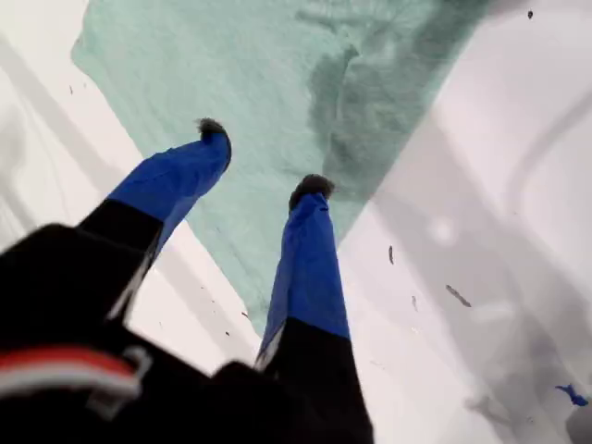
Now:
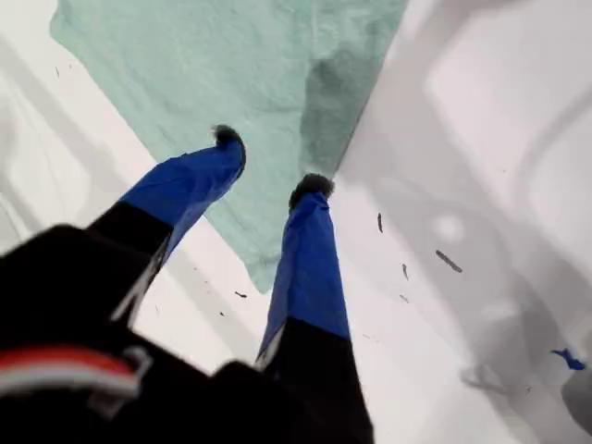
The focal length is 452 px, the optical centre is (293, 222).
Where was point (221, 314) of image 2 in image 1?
[227, 333]
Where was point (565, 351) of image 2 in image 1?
[569, 387]
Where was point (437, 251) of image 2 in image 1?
[447, 285]
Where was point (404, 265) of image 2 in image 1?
[414, 297]
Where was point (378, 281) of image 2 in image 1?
[388, 311]
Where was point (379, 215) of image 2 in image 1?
[390, 247]
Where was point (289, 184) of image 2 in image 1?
hidden
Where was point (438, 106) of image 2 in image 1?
[454, 149]
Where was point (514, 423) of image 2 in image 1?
out of view
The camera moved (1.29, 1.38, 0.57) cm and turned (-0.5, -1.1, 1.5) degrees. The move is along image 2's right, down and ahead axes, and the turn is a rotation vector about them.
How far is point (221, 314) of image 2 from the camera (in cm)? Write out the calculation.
Match in image 1: (227, 333)
Lens distortion: small
Corrected for the turn = (227, 333) rotated by (0.5, 1.1, -1.5) degrees = (239, 330)
Disparity in x = 239 − 221 = 18 px
Pixels from centre = 239 − 293 = -54 px
Depth = (focal length × move right − pixels from centre × move ahead) ÷ disparity = (452 × 1.29 − (-54) × 0.57) ÷ 18 = (583.08 − (-30.78)) ÷ 18 = 613.86 ÷ 18 = 34.1 cm
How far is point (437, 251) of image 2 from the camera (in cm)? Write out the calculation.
Match in image 1: (447, 285)
Lens distortion: small
Corrected for the turn = (447, 285) rotated by (0.5, 1.1, -1.5) degrees = (458, 277)
Disparity in y = 277 − 251 = 26 px
Pixels from centre = 277 − 222 = 55 px
Depth = (focal length × move down − pixels from centre × move ahead) ÷ disparity = (452 × 1.38 − 55 × 0.57) ÷ 26 = (623.76 − 31.35) ÷ 26 = 592.41 ÷ 26 = 22.8 cm
